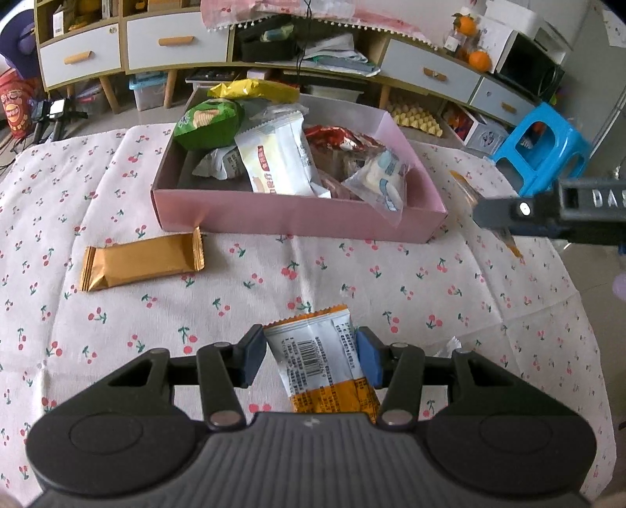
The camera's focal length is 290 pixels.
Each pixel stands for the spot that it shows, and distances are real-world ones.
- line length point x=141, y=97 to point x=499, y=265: 120.5cm.
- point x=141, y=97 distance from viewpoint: 83.3cm.
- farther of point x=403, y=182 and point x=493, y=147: Point x=493, y=147.
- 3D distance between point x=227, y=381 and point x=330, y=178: 19.5cm.
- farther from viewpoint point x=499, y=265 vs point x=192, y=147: Point x=499, y=265.
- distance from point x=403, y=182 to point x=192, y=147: 19.0cm.
